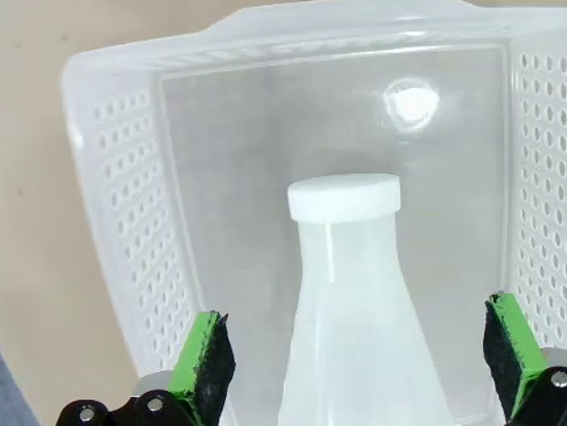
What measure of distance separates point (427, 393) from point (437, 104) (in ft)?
0.501

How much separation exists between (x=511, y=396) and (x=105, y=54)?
0.169 m

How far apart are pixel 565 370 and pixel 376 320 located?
121mm

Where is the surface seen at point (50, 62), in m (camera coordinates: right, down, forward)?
(-0.131, -0.080, 0.233)

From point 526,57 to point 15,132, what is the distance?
28.2 cm

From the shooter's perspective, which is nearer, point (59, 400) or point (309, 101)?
point (309, 101)

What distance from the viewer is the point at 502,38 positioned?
215mm

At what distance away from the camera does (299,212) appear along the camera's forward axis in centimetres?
20.6

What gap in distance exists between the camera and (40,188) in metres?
0.258

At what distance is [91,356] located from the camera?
30.1 cm

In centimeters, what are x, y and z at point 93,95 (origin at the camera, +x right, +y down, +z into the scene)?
(-7.6, -4.5, 17.4)

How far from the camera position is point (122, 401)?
0.314 m

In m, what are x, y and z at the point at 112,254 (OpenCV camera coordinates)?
(-0.070, 0.017, 0.186)

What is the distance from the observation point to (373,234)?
20.4cm

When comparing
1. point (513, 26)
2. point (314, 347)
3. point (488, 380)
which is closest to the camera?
point (513, 26)

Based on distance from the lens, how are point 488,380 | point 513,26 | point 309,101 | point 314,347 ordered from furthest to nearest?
point 488,380 → point 309,101 → point 314,347 → point 513,26

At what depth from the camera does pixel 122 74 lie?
0.197 meters

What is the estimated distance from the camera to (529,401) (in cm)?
9.0

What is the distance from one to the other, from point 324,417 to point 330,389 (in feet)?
0.050

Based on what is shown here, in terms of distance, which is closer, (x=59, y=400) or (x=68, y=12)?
(x=68, y=12)

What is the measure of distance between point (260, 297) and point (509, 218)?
0.151 meters

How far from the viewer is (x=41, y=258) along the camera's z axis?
275 mm

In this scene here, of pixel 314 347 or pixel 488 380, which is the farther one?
pixel 488 380
